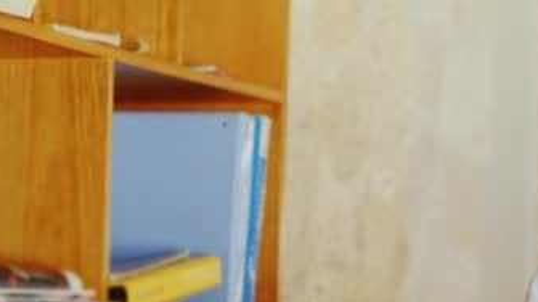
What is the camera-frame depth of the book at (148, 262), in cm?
252.0
